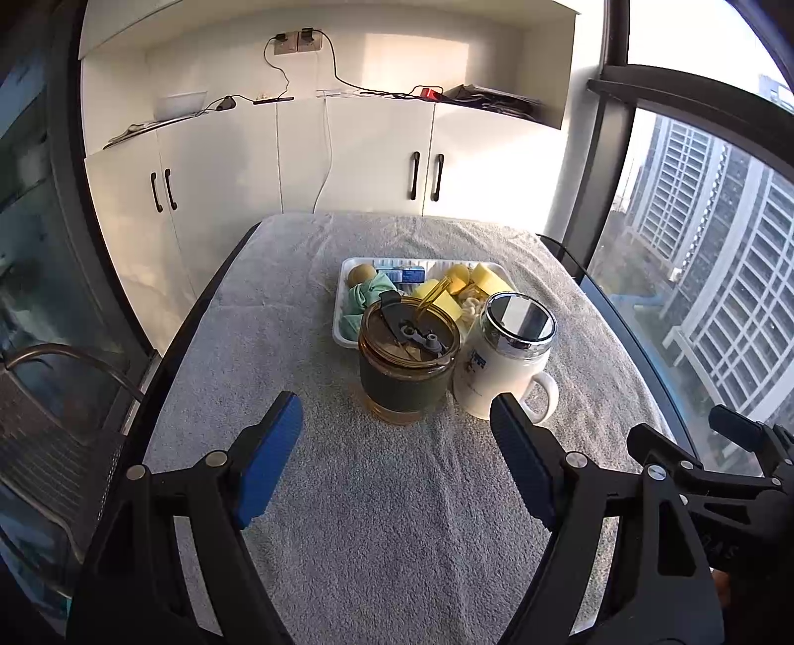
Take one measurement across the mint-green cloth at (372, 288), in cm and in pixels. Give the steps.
Actual span ≈ 6.4 cm
Endpoints: (345, 308), (388, 278)
Span in pixels = √((388 - 345)² + (308 - 278)²) = 52 px
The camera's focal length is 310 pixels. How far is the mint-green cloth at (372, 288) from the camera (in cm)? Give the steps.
Distance = focal length × actual span / span in pixels = 310 × 6.4 / 52 = 38.2 cm
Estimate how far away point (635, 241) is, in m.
0.823
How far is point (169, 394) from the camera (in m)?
0.295
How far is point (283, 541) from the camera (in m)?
0.200
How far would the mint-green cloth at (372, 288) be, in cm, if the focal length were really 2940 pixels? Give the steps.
Distance = focal length × actual span / span in pixels = 2940 × 6.4 / 52 = 361.8 cm
